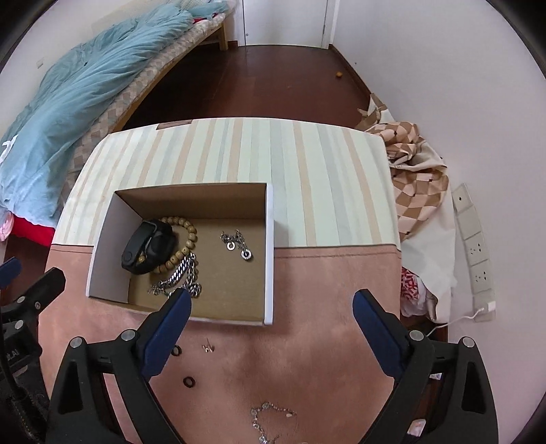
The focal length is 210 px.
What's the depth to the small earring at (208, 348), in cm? 19.0
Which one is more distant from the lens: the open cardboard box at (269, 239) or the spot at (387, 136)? spot at (387, 136)
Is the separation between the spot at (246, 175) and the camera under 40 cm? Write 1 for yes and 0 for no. 1
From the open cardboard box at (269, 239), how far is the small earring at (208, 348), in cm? 13.5
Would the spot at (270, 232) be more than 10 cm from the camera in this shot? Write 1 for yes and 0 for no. 1
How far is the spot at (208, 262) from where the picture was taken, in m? 0.225
